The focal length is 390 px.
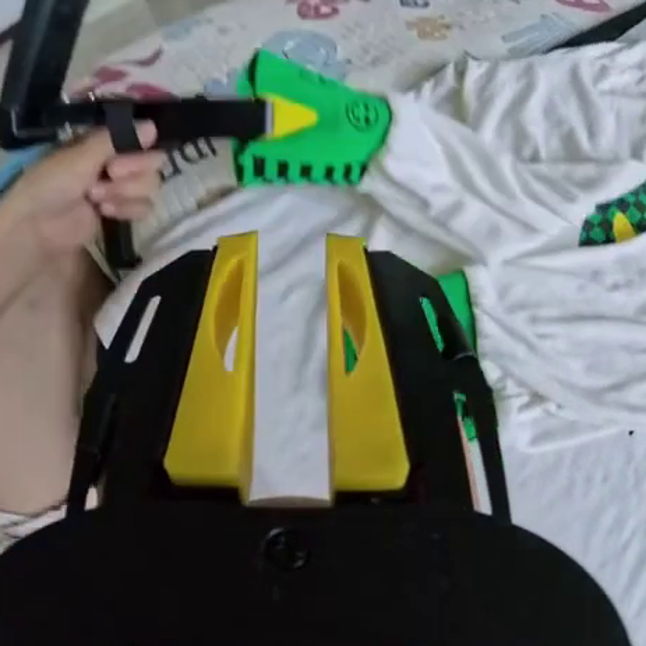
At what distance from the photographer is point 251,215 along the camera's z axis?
1076 mm

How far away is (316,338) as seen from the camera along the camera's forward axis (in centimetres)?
93.0

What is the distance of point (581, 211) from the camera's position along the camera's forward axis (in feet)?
2.973

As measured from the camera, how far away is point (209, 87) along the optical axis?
1431mm

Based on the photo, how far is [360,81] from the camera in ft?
4.281

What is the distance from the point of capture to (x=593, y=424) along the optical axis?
0.765 metres

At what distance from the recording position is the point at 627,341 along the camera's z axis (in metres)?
0.794
